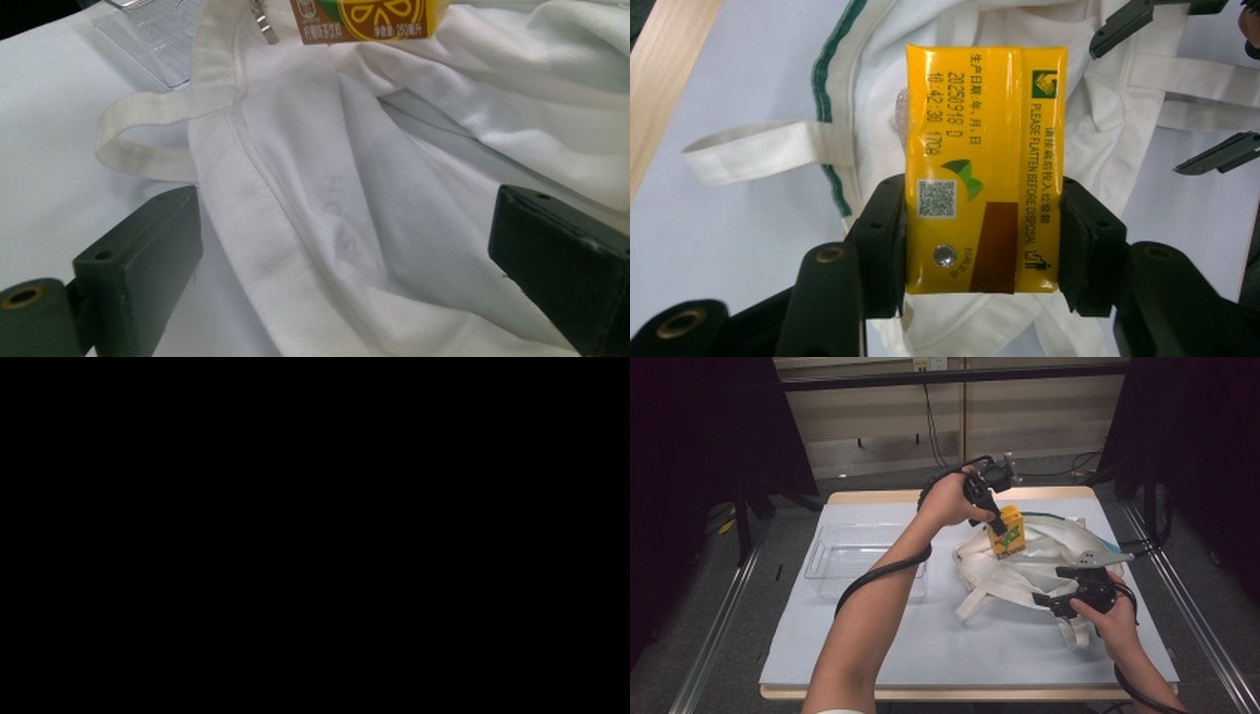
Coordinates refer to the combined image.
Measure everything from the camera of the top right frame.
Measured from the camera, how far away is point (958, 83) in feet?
0.28

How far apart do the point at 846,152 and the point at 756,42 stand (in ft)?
0.58

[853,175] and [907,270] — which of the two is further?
[853,175]

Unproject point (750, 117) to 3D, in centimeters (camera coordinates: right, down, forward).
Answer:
(-16.9, -5.2, 27.8)

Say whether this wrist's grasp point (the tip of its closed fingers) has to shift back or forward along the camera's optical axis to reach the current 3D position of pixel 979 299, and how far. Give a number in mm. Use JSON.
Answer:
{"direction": "forward", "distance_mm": 98}

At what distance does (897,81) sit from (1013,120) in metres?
0.15

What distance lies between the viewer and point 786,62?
0.28 meters

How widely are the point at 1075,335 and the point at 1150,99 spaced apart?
19.0 centimetres

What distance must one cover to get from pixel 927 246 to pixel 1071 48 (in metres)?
0.21

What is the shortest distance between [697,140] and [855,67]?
0.17 meters

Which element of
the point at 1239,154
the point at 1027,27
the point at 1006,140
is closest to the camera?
the point at 1006,140

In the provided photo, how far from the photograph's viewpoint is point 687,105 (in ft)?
0.91

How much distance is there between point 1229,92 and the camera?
0.734 ft

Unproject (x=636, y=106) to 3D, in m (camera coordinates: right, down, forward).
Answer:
(-0.285, -0.067, 0.296)

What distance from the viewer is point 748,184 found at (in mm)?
271

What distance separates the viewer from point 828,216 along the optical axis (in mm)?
270

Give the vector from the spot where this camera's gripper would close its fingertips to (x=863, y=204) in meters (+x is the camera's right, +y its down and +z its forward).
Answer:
(-0.061, 0.009, 0.089)

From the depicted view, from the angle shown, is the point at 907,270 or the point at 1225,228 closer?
the point at 907,270

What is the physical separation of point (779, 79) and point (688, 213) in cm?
13.6

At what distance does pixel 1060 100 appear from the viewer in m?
0.09

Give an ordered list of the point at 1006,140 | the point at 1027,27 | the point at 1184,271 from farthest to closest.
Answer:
the point at 1027,27
the point at 1006,140
the point at 1184,271

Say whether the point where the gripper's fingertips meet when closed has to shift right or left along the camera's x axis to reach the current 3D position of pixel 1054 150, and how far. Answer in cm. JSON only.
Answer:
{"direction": "right", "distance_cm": 2.0}

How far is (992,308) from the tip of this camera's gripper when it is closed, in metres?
0.13

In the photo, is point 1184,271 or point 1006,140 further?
point 1006,140

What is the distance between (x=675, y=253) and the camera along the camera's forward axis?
0.860 feet

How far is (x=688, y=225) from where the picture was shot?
26.6 cm

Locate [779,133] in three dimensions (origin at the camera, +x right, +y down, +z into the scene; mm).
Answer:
(-89, -24, 172)
